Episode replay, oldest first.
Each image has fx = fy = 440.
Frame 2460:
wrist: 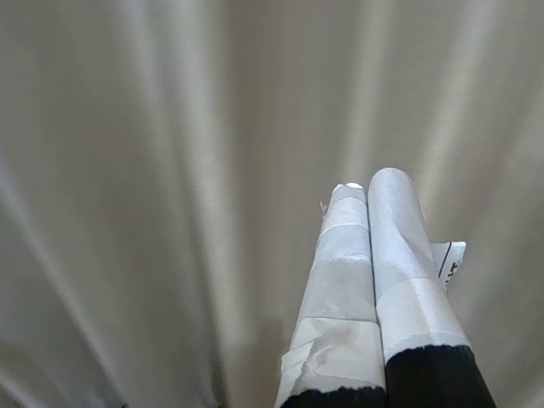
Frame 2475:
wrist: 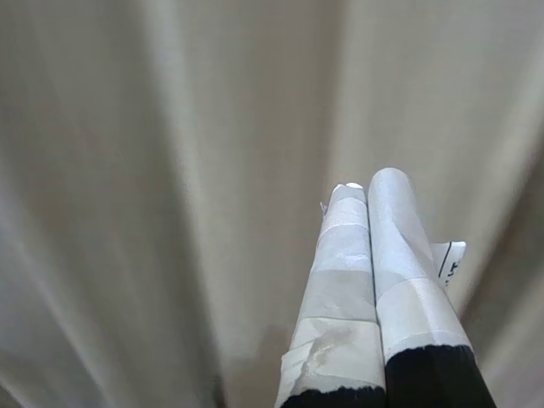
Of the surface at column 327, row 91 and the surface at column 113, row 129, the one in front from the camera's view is the surface at column 327, row 91.
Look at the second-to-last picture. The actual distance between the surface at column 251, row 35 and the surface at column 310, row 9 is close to 8 centimetres.
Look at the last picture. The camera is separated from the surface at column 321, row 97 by 48 centimetres.
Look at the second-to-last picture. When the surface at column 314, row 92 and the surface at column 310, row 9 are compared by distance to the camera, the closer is the surface at column 310, row 9.
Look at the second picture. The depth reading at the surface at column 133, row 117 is 57 centimetres.
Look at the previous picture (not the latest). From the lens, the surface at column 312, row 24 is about 43 centimetres away.
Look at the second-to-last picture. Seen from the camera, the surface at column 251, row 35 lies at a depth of 47 centimetres.
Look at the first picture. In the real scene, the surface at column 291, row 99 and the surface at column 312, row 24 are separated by 9 centimetres, point to point.
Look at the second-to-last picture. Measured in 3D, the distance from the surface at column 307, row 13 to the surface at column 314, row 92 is 8 centimetres.
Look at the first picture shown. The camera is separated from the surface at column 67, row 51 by 52 centimetres.
